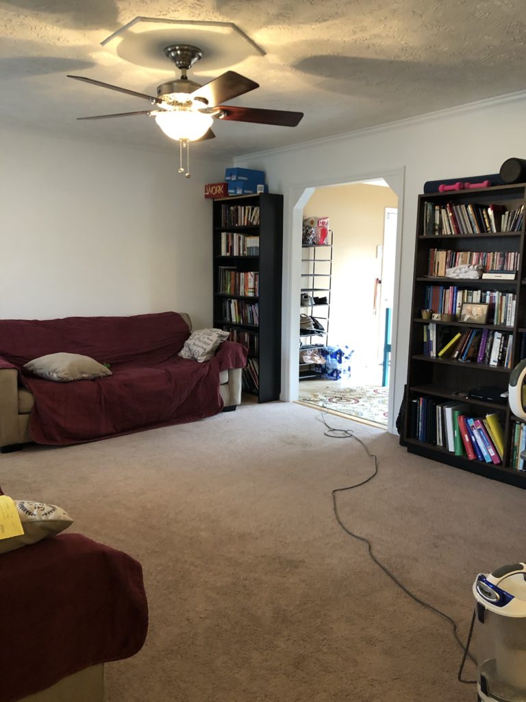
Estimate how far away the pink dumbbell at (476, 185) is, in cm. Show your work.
Edges: (464, 186), (490, 183)
Actual span ≈ 16.7 cm
Span in pixels = √((490 − 464)² + (186 − 183)²) = 26 px
Focal length ≈ 560 px
Depth = focal length × actual span / span in pixels = 560 × 16.7 / 26 = 359.7 cm
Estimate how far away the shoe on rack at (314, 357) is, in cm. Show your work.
Edges: (299, 359), (325, 360)
Actual span ≈ 30.1 cm
Span in pixels = √((325 − 299)² + (360 − 359)²) = 26 px
Depth = focal length × actual span / span in pixels = 560 × 30.1 / 26 = 648.3 cm
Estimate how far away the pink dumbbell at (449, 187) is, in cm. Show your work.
Edges: (438, 189), (463, 185)
Actual span ≈ 17.1 cm
Span in pixels = √((463 − 438)² + (189 − 185)²) = 25 px
Depth = focal length × actual span / span in pixels = 560 × 17.1 / 25 = 383.0 cm
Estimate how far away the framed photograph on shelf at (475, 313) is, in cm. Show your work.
Edges: (459, 314), (488, 314)
Actual span ≈ 18.7 cm
Span in pixels = 488 − 459 = 29 px
Depth = focal length × actual span / span in pixels = 560 × 18.7 / 29 = 361.1 cm
